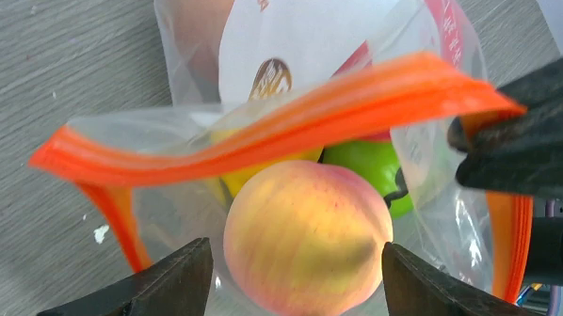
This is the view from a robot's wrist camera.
* **the green fruit near x=373, y=160 lateral offset from jaws:** right 4.0 cm
* **camera range to the green fruit near x=373, y=160:** 19.5 cm
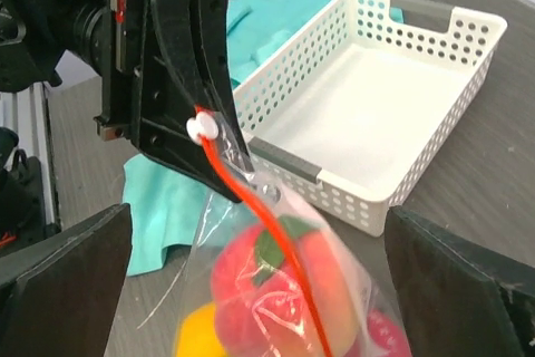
* **the white slotted basket near x=353, y=106 lateral offset from jaws:** right 11.7 cm
* **camera range to the white slotted basket near x=353, y=106:** 55.3 cm
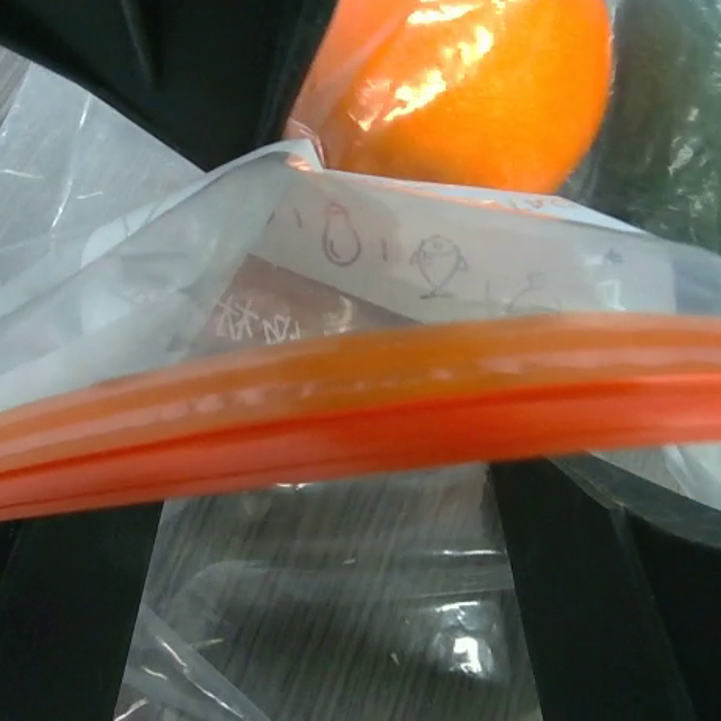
* **the orange fruit near x=452, y=75 lateral offset from jaws:** right 2.4 cm
* **camera range to the orange fruit near x=452, y=75:** 11.7 cm
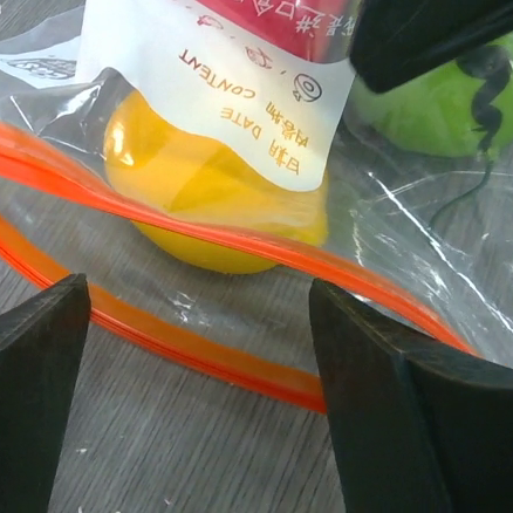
* **the white label near x=217, y=80 lateral offset from jaws:** right 0.6 cm
* **camera range to the white label near x=217, y=80:** 13.0 cm
